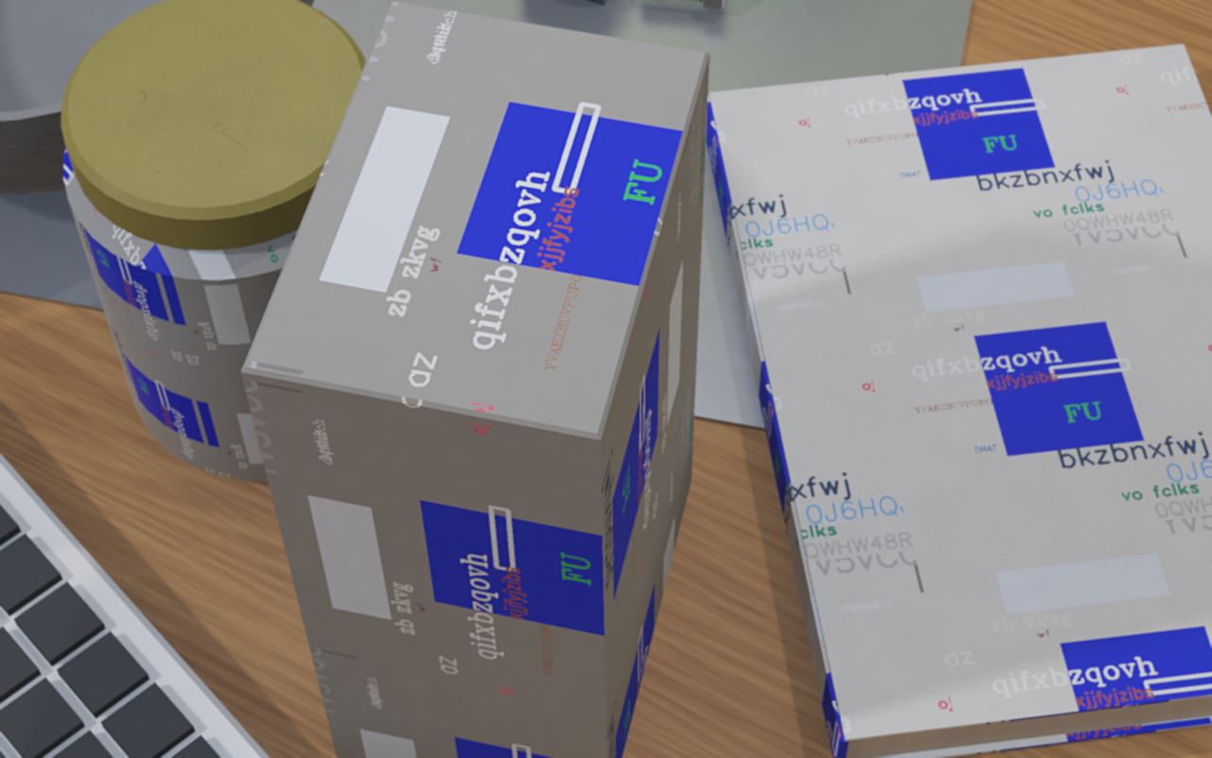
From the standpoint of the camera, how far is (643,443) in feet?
1.527

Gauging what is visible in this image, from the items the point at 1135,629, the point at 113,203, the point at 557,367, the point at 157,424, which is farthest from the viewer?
the point at 157,424

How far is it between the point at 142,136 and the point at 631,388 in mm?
150

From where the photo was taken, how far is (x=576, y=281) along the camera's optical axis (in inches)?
16.52

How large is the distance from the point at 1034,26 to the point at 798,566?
0.217m

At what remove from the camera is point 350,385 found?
40.6cm

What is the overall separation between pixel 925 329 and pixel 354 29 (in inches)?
8.29

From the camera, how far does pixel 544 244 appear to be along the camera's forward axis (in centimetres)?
42.5

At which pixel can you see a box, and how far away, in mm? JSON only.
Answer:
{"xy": [489, 385], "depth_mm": 406}

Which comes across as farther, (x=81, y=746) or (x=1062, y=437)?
(x=1062, y=437)

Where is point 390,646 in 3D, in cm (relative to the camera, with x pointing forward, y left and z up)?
(48.7, 4.8, -5.9)

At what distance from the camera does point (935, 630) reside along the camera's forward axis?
0.541 m

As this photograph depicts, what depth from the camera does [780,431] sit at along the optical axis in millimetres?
575

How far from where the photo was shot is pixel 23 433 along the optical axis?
0.600 meters

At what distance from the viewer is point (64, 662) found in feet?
1.777

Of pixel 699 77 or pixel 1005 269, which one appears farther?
pixel 1005 269

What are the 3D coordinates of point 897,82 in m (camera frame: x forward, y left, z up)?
(0.646, -0.086, 0.087)

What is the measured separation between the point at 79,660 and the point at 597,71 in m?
0.203
